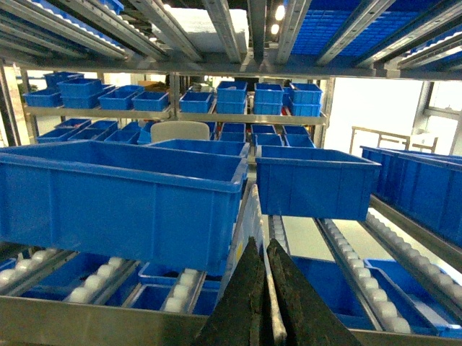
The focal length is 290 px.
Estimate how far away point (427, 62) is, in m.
0.958
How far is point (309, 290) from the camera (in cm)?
7.3
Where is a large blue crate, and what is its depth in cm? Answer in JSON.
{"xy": [304, 182], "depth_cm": 80.7}
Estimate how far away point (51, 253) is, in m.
0.562
